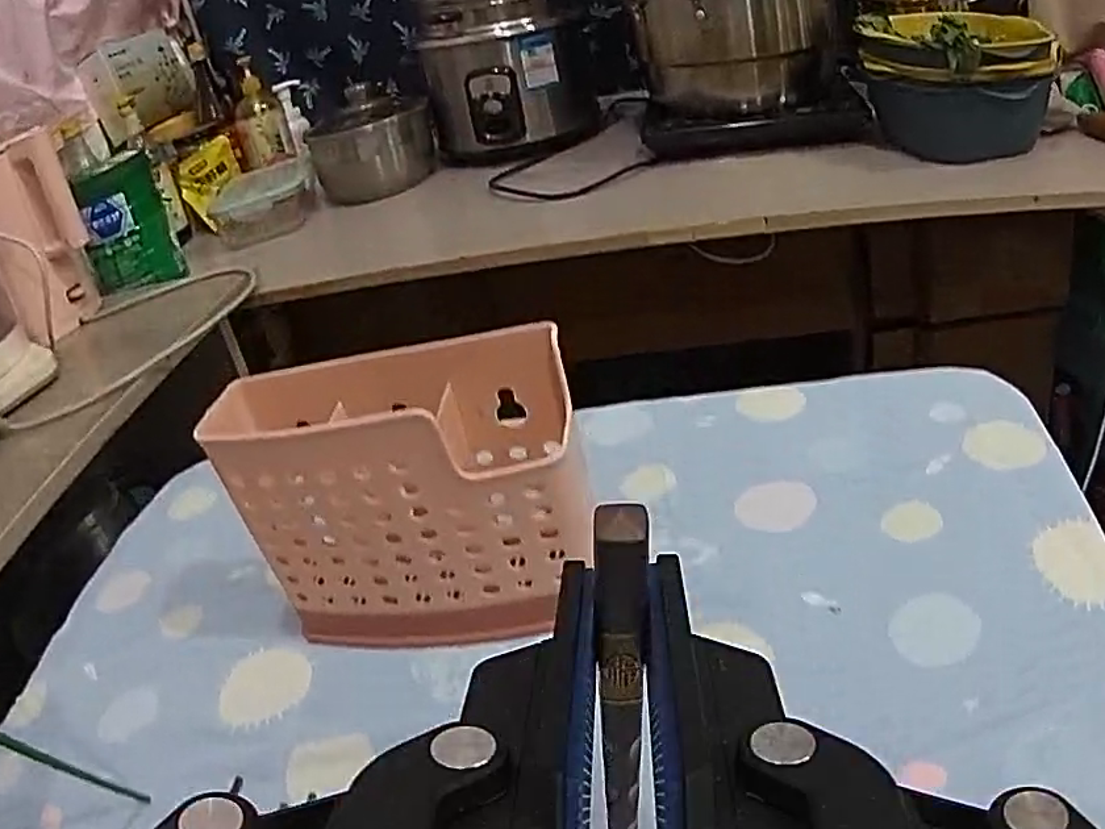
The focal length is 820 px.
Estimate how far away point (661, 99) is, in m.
0.995
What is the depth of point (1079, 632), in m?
0.335
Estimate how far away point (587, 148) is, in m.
1.082
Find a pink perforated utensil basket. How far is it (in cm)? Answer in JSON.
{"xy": [408, 491], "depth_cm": 37.2}
